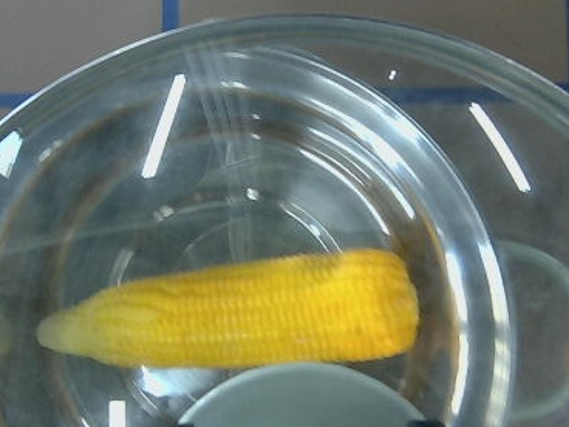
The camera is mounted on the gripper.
**Where along the depth axis is pixel (x=13, y=42), counting from the camera in cm?**
Roughly 43.6 centimeters.

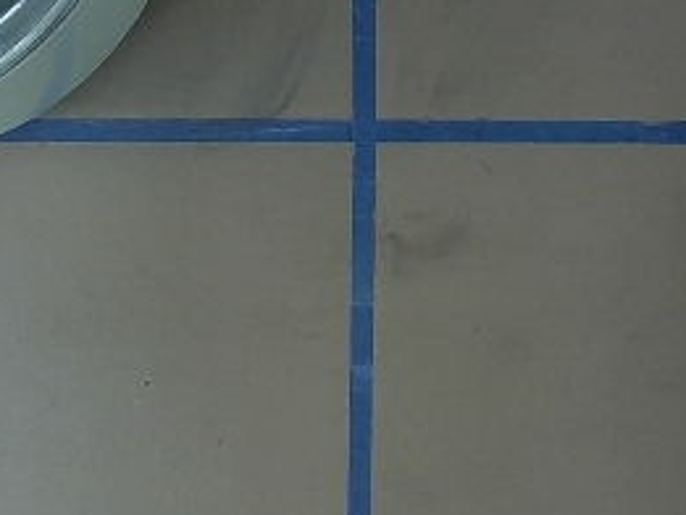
**Where along the depth axis is pixel (x=637, y=101), counting from the camera in cm?**
Roughly 52.6 centimeters.

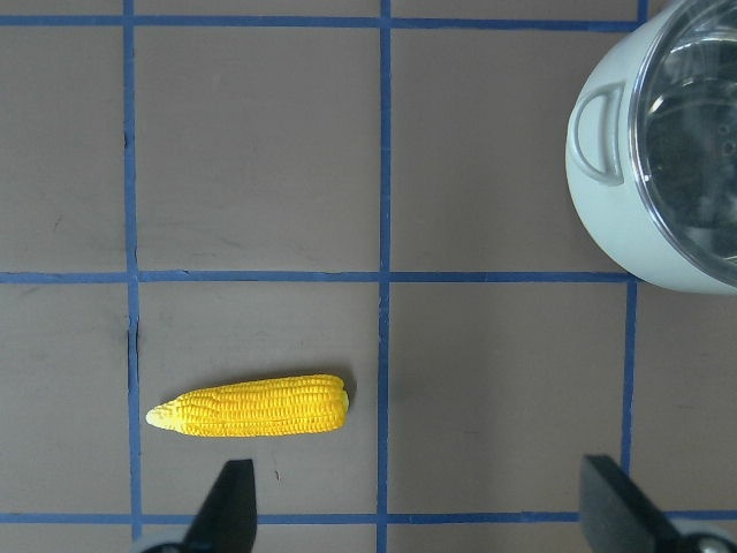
**Where along the depth axis is pixel (x=593, y=50), counting from the camera in cm?**
Roughly 50.0 centimeters.

